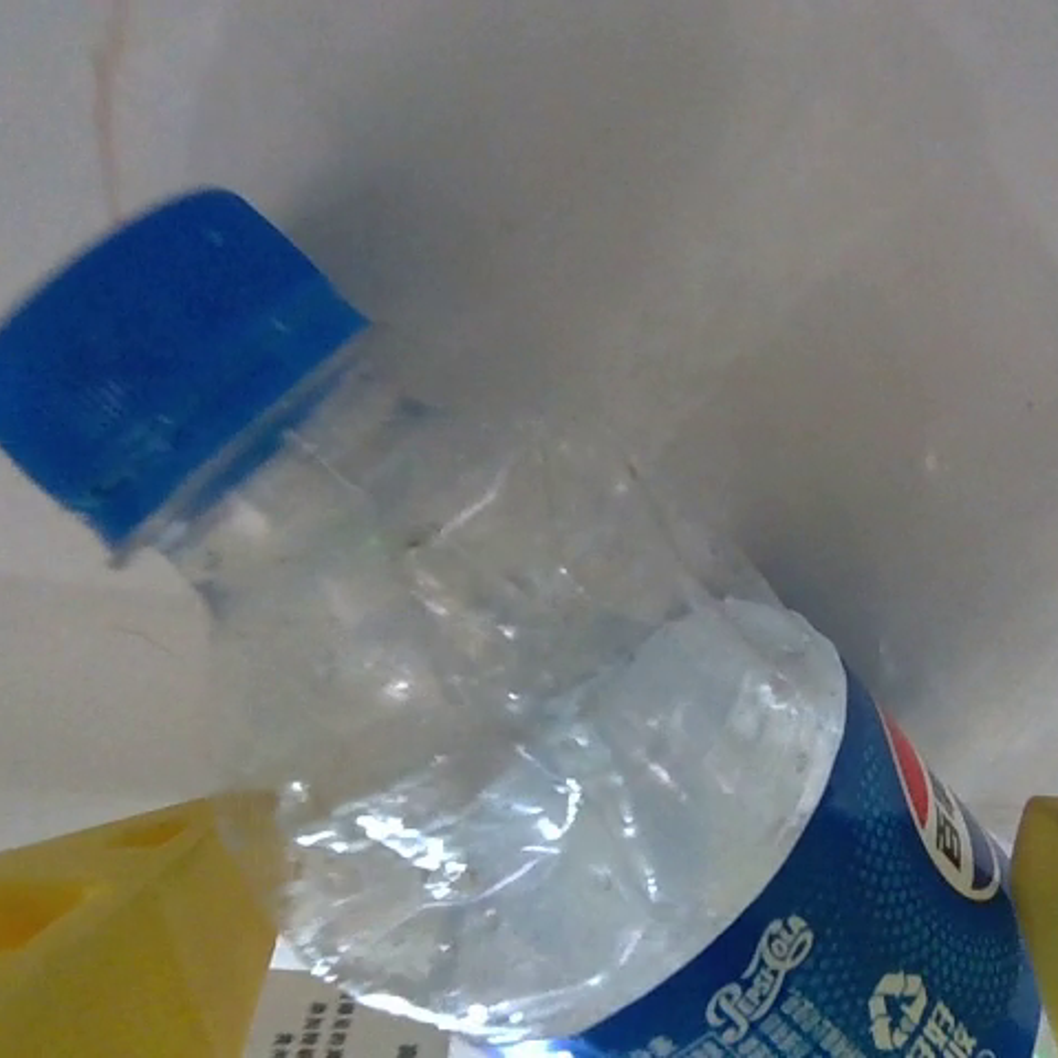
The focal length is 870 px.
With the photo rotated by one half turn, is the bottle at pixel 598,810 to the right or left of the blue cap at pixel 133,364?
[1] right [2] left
2
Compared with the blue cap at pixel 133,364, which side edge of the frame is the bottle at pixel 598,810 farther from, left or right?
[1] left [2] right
1
